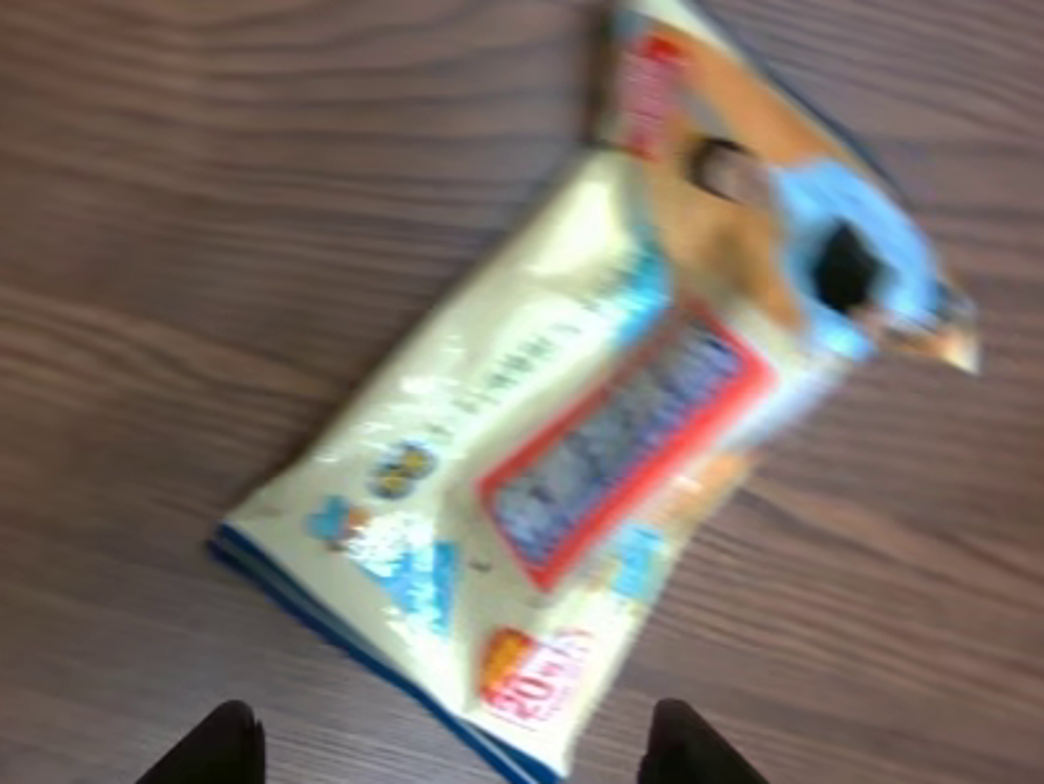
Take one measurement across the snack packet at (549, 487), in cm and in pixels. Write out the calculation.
Actual size ≈ 19.2 cm
Endpoints: (396, 683), (830, 130)
Apparent size = √((830 − 396)² + (683 − 130)²) = 703 px
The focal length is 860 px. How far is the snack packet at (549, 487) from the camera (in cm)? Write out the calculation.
Distance = focal length × actual size / apparent size = 860 × 19.2 / 703 = 23.5 cm
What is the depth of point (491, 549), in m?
0.244
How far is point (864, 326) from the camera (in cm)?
19.9
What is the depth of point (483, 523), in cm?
24.6
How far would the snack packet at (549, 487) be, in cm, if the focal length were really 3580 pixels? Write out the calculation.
Distance = focal length × actual size / apparent size = 3580 × 19.2 / 703 = 97.8 cm
